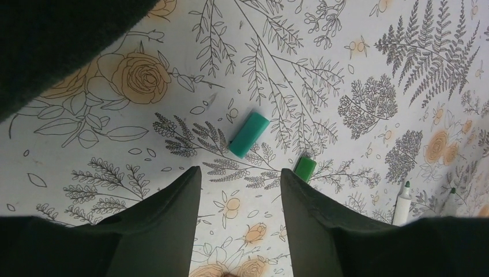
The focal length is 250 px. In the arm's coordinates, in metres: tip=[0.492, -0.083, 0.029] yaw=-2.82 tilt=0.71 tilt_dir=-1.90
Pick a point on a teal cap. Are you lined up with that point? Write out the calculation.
Teal cap: at (257, 123)
Going straight down, the gripper lands at: (228, 160)
Error right in the picture ≈ 0.016 m
Error up in the picture ≈ 0.025 m
Picture right, in the arm's axes = (cos(yaw), sin(yaw)) = (cos(-2.82), sin(-2.82)) = (-0.949, -0.316)
Picture up, in the arm's axes = (-sin(yaw), cos(yaw)) = (0.316, -0.949)
Move = error right * picture right + error up * picture up = 0.016 * (-0.949, -0.316) + 0.025 * (0.316, -0.949) = (-0.007, -0.029) m
New position = tip + move = (0.492, -0.083) + (-0.007, -0.029) = (0.485, -0.112) m
Length of the move = sqrt((-0.007)^2 + (-0.029)^2) = 0.030 m
Lined up (within 0.02 m)? 0.030 >= 0.02, so no
